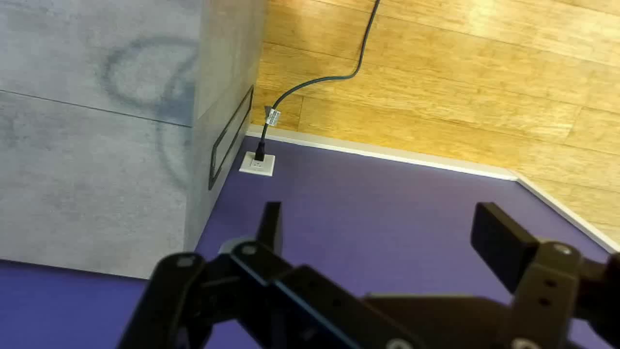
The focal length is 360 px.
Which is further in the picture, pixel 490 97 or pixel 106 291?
pixel 490 97

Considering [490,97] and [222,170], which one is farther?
[490,97]

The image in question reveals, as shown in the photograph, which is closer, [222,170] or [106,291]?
[106,291]

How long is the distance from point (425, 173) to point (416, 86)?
0.913 ft

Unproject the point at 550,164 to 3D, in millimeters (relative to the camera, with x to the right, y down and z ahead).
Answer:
(857, -42, 1283)

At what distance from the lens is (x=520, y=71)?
113.1 centimetres

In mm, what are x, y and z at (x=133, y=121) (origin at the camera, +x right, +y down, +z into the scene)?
(-191, -58, 378)

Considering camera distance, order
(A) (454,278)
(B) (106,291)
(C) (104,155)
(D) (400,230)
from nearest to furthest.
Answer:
(C) (104,155) < (B) (106,291) < (A) (454,278) < (D) (400,230)

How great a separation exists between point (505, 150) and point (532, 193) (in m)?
0.190

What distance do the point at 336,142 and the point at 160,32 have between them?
0.841 metres

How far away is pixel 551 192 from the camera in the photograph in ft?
4.379

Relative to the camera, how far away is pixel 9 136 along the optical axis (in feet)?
1.239

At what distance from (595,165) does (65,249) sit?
5.219 ft

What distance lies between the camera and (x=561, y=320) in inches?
3.11

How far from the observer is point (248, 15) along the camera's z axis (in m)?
0.647

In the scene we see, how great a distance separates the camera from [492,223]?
0.144 meters

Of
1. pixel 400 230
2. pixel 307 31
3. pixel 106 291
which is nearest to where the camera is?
pixel 106 291

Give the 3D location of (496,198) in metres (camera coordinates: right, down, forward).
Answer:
(0.528, 0.064, 1.021)

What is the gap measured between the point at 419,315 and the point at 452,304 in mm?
11

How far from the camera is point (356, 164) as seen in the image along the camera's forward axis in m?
1.046

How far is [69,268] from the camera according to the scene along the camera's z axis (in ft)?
1.532

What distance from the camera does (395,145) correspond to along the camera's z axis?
1202 millimetres

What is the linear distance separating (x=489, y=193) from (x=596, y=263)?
1.028 m
